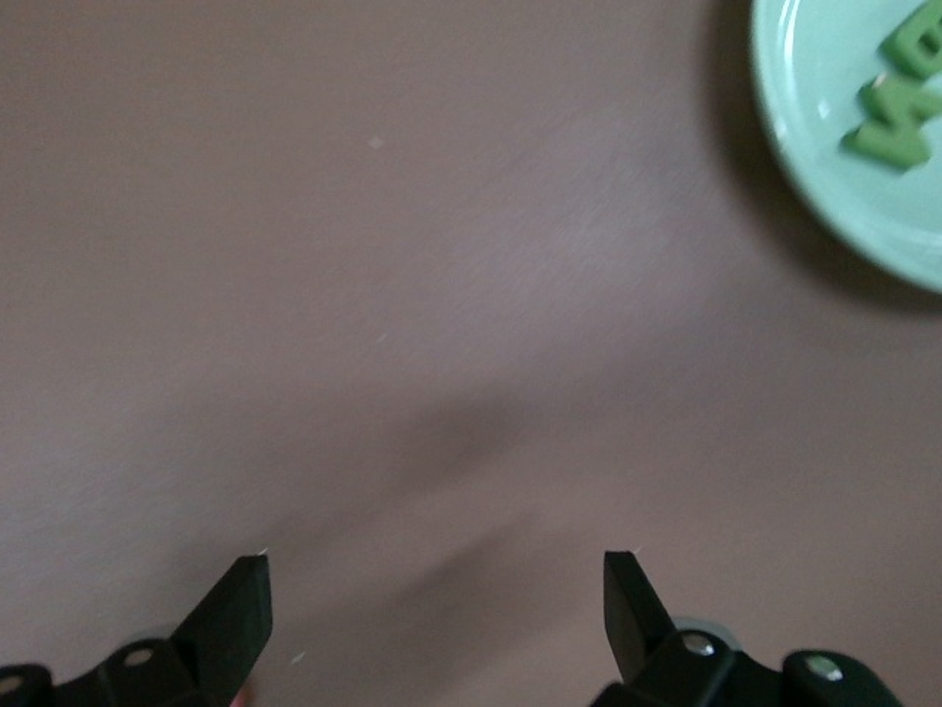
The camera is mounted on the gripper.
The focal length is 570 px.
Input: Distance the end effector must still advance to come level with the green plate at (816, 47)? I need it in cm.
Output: The approach depth from the fingertips to the green plate at (816, 47) is about 8.0 cm.
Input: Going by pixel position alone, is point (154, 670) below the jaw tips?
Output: Yes.
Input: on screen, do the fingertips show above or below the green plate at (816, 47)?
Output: The fingertips appear below the green plate at (816, 47) in the shot.
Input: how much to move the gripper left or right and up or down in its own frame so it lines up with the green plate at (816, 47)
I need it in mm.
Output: To line the gripper up with the green plate at (816, 47) in its own frame, it should move 148 mm to the right and 174 mm up.
